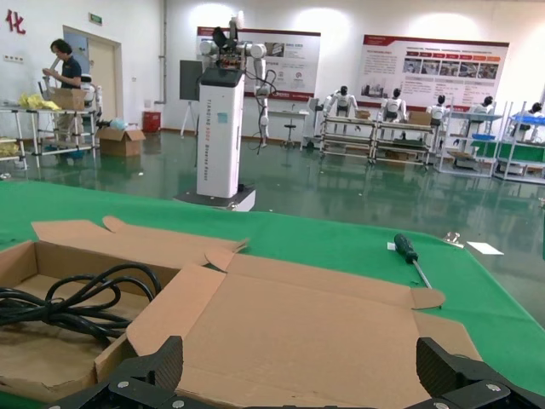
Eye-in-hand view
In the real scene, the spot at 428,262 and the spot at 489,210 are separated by 3906mm, point to point.
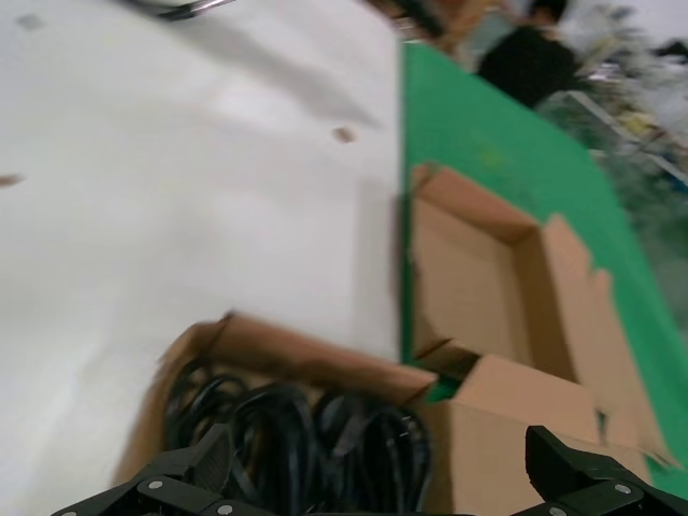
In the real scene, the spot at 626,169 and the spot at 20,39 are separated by 4934mm, point to point.
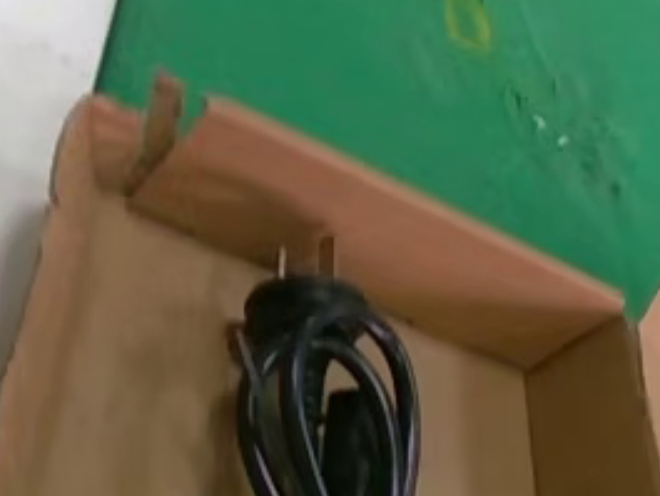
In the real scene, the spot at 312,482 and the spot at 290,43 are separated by 204mm, point to point.
